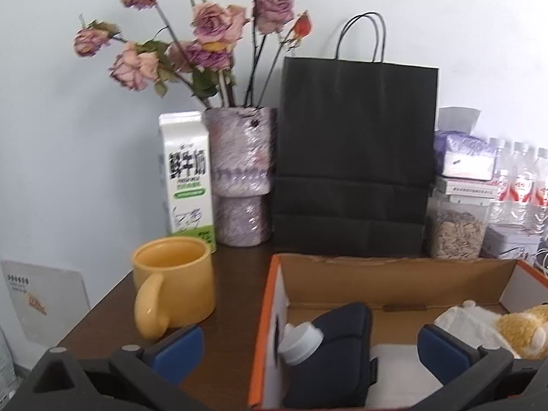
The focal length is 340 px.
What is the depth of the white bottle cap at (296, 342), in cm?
30.2
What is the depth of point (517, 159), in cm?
58.3
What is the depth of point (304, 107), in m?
0.51
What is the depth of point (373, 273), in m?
0.40
